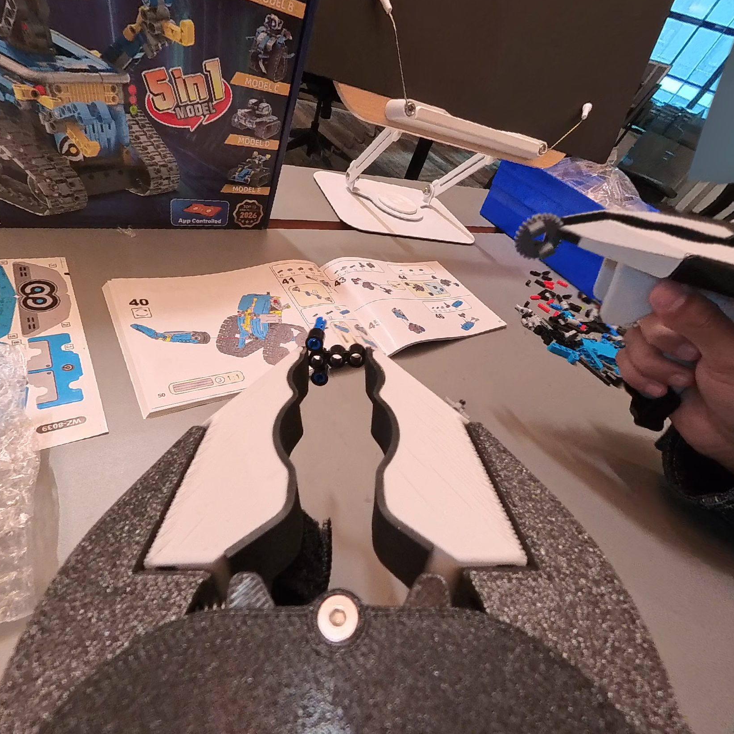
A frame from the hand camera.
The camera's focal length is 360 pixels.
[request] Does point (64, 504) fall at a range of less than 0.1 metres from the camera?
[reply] no
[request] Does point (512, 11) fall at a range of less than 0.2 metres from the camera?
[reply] no
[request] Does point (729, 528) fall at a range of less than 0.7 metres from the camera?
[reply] yes
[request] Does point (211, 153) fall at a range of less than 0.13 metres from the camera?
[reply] no
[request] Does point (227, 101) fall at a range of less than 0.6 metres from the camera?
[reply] yes
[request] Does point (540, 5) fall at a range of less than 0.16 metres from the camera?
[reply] no
